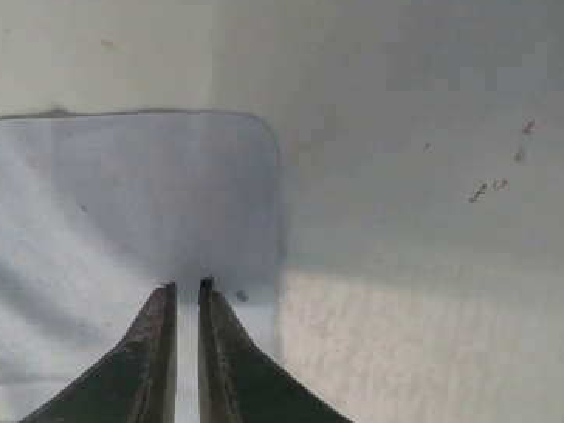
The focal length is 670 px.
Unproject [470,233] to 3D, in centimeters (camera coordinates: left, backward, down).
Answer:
(-4.0, -15.2, 0.5)

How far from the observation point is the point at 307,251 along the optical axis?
15.8 centimetres

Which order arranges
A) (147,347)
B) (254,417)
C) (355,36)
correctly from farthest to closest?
1. (355,36)
2. (147,347)
3. (254,417)

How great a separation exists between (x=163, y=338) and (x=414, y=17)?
8.1cm

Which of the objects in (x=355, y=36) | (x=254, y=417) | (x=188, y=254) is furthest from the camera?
(x=188, y=254)

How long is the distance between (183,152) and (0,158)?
0.047m

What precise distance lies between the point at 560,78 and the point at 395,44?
0.032 m

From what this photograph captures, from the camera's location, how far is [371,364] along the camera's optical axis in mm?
165

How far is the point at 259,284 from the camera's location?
16.2 cm

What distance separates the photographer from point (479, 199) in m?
0.149

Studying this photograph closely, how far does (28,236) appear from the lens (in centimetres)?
16.5

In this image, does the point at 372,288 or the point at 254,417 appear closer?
the point at 254,417

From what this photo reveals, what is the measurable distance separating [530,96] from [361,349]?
0.222ft

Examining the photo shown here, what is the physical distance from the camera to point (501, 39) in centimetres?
13.9

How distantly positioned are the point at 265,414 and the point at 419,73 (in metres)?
0.086

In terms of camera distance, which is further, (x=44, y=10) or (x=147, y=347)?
(x=44, y=10)

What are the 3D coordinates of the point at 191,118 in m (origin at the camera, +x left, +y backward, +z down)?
(0.021, -0.151, -0.021)

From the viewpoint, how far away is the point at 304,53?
0.143 m

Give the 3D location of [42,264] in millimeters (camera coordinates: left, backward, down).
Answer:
(62, -167, 14)

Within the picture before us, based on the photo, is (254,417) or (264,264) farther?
(264,264)

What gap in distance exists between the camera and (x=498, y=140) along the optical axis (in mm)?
145

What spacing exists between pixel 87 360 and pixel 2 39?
0.086 meters

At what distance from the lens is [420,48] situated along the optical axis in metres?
0.141
